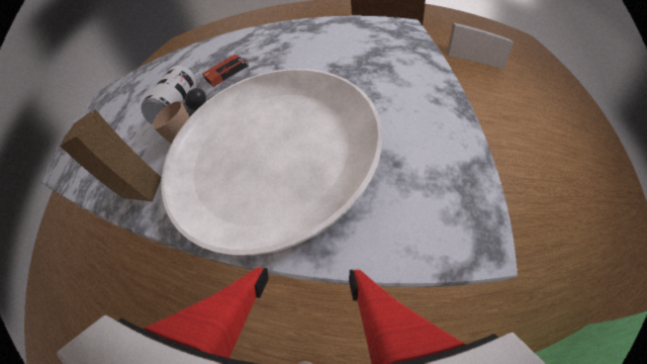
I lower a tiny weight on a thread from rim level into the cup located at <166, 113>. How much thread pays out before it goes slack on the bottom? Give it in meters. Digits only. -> 0.044
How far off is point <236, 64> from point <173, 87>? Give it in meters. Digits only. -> 0.137
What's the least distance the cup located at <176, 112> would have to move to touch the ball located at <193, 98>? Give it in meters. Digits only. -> 0.021
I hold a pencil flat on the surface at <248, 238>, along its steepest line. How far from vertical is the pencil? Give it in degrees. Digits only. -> 65
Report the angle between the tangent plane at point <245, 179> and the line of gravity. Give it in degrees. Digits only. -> 90
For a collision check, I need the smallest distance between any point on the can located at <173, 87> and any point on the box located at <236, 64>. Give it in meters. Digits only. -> 0.022
